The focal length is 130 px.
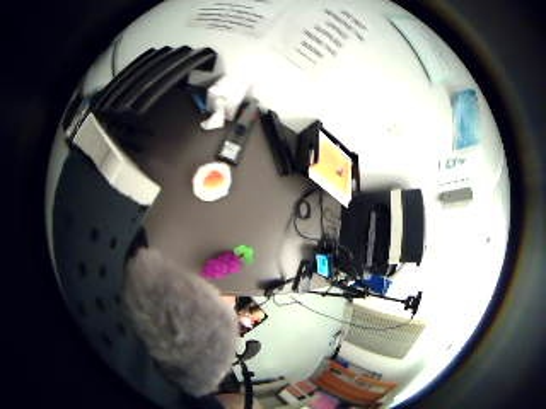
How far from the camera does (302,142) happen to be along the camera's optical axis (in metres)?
0.565

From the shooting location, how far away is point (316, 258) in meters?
0.548

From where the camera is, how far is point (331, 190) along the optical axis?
52.9 centimetres

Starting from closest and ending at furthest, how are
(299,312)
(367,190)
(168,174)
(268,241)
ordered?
(168,174) → (268,241) → (367,190) → (299,312)

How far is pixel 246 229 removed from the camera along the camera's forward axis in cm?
42.3

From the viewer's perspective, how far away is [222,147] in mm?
406

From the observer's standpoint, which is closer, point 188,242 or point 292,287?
point 188,242

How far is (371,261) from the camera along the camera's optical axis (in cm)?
72.1

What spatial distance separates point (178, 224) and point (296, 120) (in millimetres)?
625

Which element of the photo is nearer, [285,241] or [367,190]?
[285,241]

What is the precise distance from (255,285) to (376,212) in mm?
993

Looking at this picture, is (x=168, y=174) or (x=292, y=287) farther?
(x=292, y=287)

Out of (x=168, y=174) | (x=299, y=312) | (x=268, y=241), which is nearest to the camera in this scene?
(x=168, y=174)

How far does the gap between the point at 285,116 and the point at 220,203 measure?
475mm

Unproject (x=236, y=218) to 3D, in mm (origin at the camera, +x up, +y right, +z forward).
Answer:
(-73, -135, 412)

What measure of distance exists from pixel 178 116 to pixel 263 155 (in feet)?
1.233

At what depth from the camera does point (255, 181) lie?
0.471m

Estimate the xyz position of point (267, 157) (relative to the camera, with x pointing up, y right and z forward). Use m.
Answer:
(0.162, -0.041, 0.514)

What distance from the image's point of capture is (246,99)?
0.466 m

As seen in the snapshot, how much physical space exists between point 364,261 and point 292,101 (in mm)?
1064

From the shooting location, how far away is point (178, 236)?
0.309m

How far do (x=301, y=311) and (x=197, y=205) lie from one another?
6.370 feet

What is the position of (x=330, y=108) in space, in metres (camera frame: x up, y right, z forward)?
(0.371, 0.221, 0.443)
